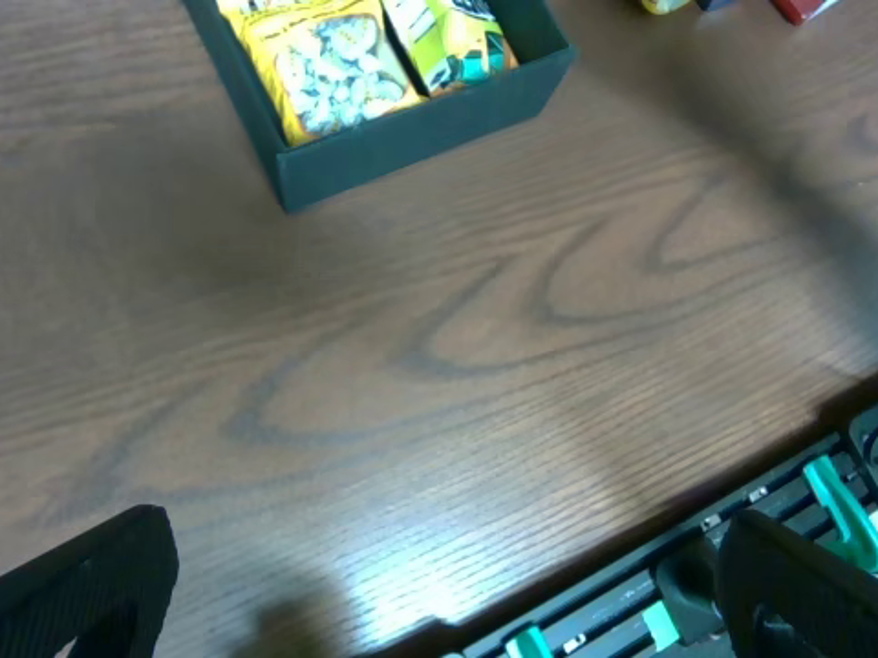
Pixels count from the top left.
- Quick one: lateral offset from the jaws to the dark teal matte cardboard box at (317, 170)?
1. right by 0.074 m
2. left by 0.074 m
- 2
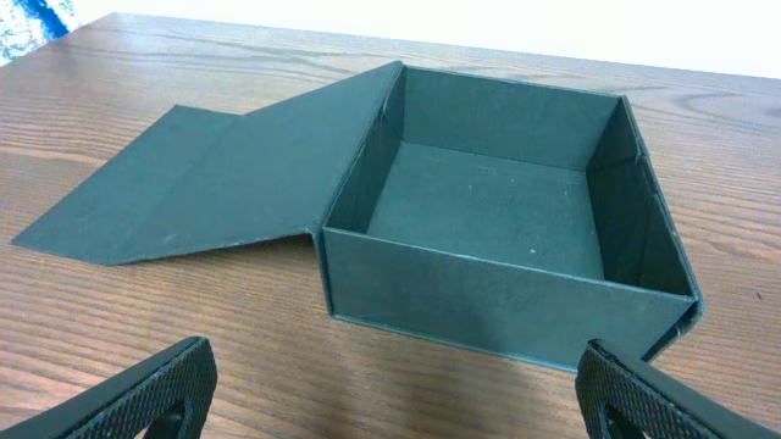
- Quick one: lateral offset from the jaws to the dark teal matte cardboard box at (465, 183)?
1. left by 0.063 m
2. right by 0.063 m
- 2
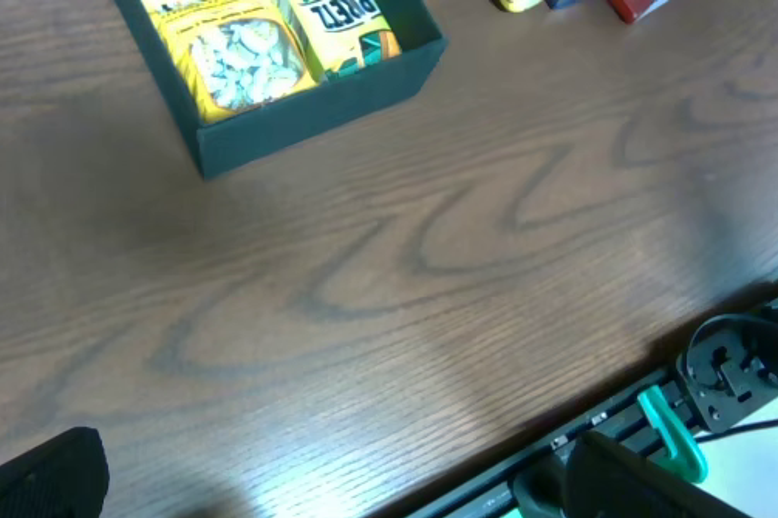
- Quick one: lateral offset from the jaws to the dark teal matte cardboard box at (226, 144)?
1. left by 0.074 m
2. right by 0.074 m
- 1
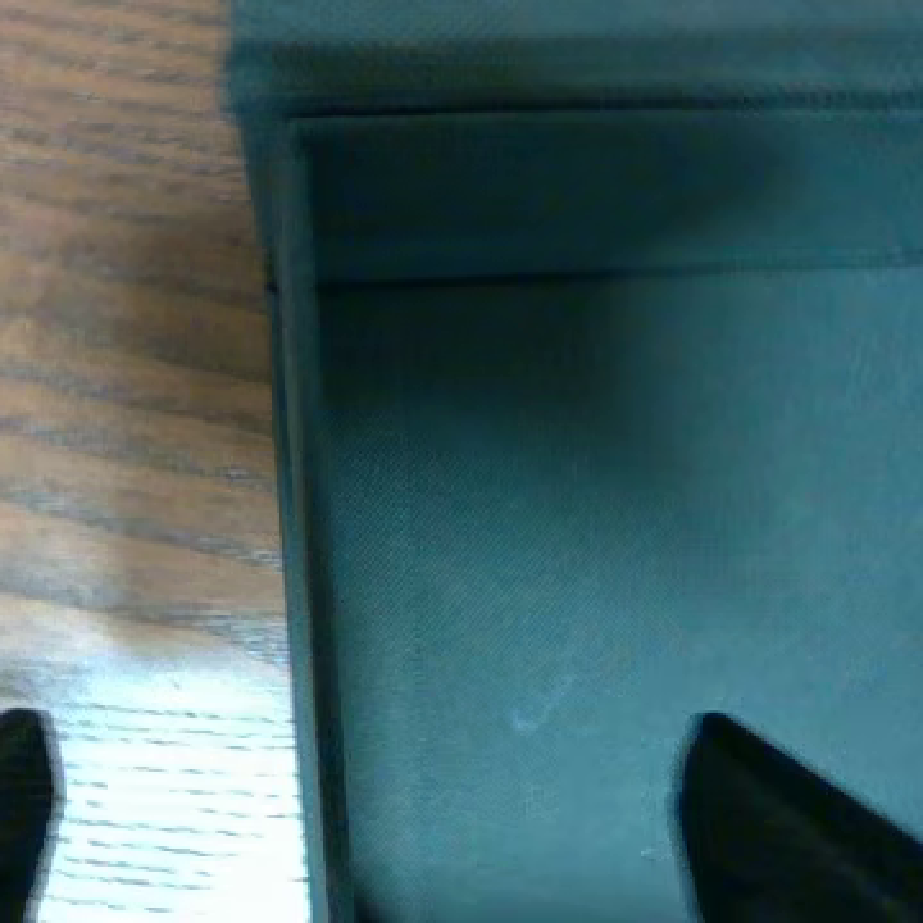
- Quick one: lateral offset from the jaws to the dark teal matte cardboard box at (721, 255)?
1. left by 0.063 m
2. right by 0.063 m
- 2
